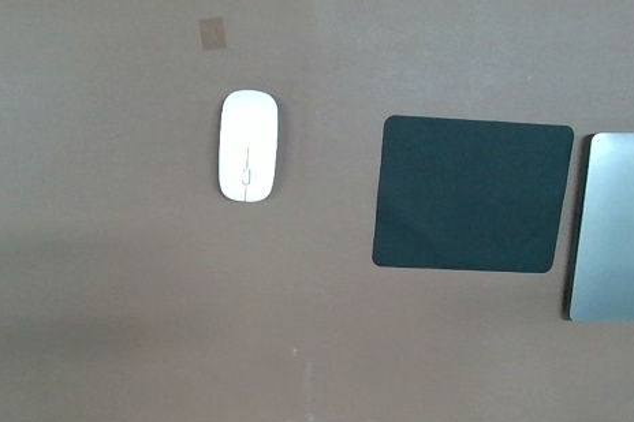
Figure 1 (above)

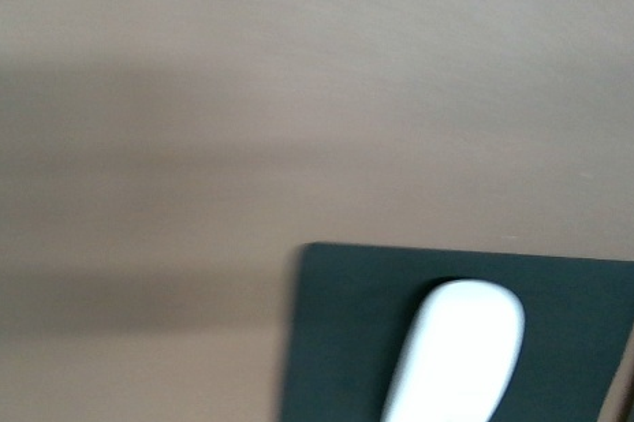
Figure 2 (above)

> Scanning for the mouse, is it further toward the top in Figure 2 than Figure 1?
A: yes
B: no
B
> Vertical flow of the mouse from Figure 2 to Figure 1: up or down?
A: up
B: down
A
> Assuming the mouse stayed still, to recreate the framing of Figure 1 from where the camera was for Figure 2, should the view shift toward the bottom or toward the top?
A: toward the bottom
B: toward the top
A
